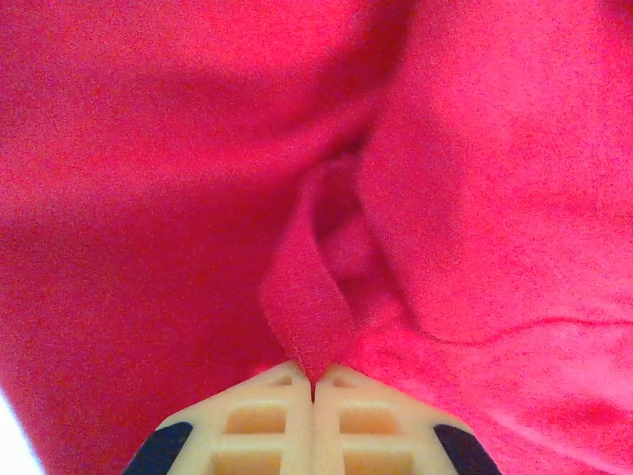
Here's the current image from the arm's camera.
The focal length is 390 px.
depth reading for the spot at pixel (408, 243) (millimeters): 98
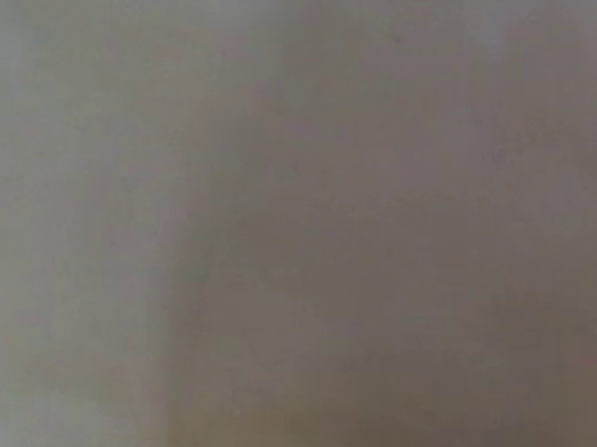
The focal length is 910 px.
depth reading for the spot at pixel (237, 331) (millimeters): 94
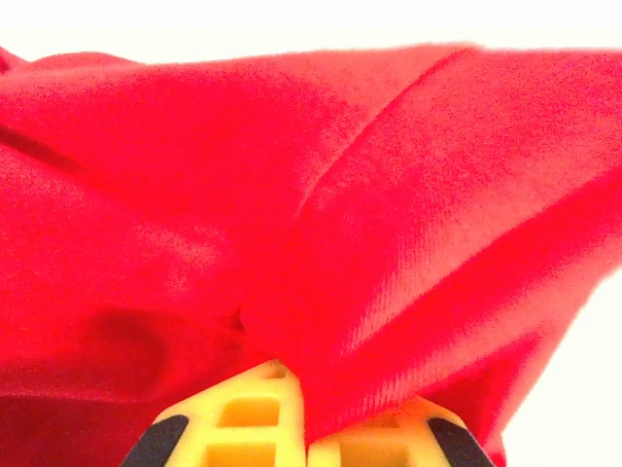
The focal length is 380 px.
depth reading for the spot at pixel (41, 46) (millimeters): 207
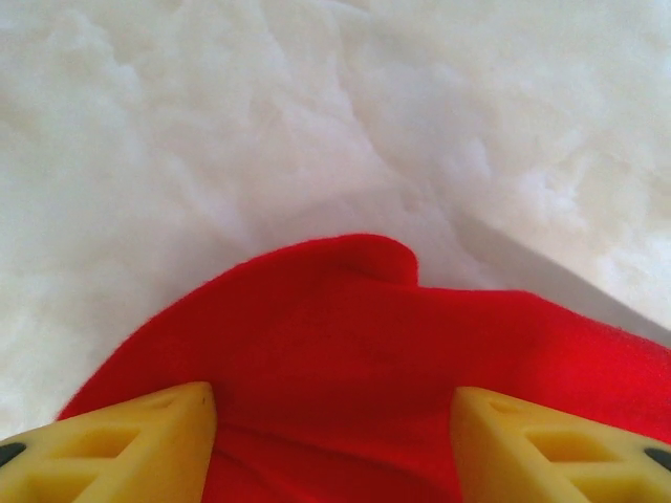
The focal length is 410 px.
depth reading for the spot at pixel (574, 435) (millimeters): 71
